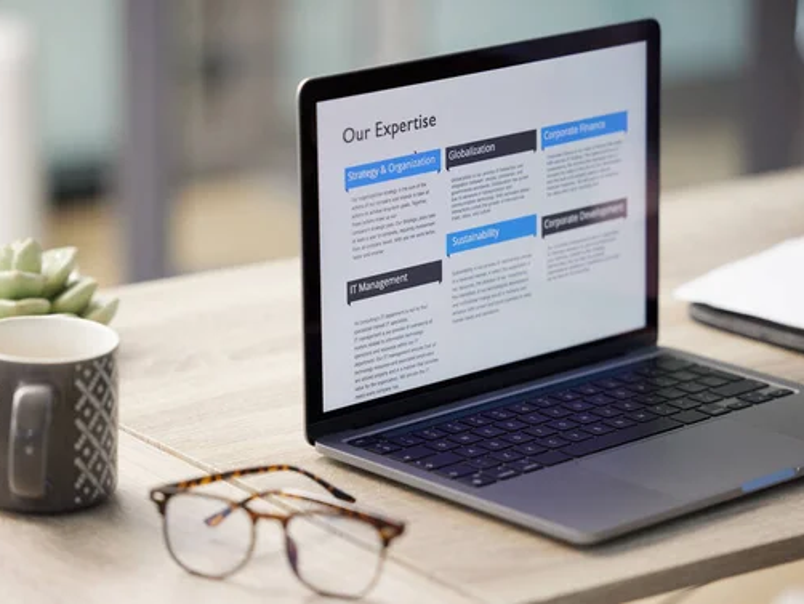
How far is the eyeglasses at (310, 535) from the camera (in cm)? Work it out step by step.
Endpoints: (148, 493), (404, 532)
Real size ≈ 14.1 cm
Apparent size = √((404 - 148)² + (532 - 493)²) = 259 px
Focal length ≈ 2550 px
Distance from the camera = focal length × real size / apparent size = 2550 × 14.1 / 259 = 138.8 cm
